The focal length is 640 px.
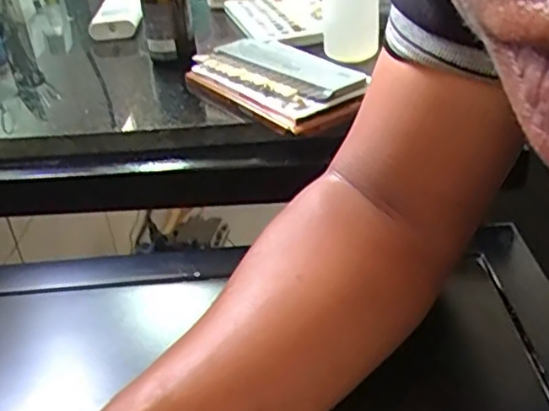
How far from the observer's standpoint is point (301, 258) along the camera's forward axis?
1.082 feet

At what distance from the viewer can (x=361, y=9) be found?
1.773 feet

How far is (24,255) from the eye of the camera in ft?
3.359

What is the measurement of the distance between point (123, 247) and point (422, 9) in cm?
111.7

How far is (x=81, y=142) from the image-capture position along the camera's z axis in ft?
1.572

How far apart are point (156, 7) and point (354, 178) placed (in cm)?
29.5

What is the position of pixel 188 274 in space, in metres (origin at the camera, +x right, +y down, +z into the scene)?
(-0.059, 0.047, 0.437)

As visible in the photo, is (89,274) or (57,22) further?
(57,22)

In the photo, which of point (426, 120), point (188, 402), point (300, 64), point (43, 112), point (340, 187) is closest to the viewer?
point (188, 402)

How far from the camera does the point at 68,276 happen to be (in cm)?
43.9

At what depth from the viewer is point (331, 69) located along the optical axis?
0.486 metres

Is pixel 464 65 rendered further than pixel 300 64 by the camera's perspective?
No

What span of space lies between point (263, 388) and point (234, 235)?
1.071m

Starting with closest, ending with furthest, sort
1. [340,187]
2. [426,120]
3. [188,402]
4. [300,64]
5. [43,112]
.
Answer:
1. [188,402]
2. [426,120]
3. [340,187]
4. [300,64]
5. [43,112]

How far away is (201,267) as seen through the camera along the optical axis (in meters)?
0.438

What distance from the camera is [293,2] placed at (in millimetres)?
710

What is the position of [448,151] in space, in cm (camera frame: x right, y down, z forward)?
(8.6, -2.7, 32.0)

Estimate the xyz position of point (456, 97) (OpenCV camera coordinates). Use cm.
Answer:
(8.8, -5.3, 31.3)

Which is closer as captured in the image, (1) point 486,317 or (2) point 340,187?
(2) point 340,187

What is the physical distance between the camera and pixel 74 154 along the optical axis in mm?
483

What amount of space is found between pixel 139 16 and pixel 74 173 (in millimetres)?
269

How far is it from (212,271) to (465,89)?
0.212 meters

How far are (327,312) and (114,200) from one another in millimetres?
215
